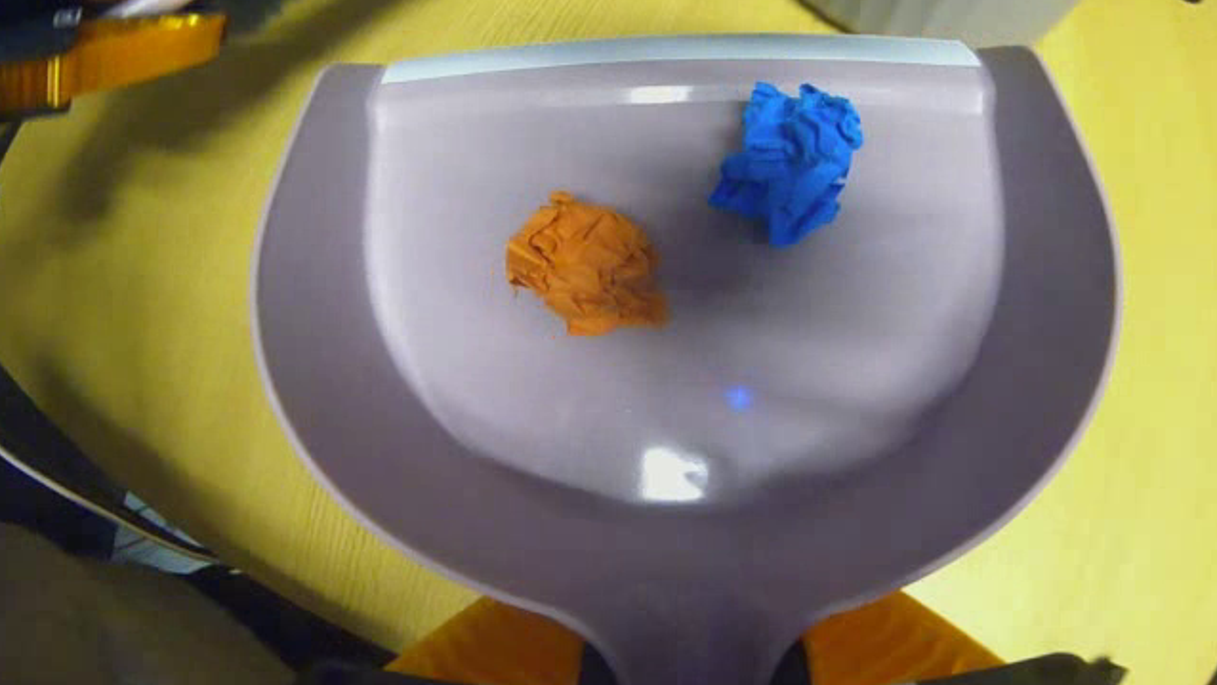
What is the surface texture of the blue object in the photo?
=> Crumpled and creased
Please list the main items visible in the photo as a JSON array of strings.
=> ["dustpan", "orange crumpled paper ball", "blue crumpled paper ball", "yellow wood-look tabletop"]
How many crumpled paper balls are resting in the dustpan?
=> Two
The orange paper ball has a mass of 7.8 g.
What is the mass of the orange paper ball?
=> 7.8 g
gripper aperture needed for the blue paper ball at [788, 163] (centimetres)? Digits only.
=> 3.0
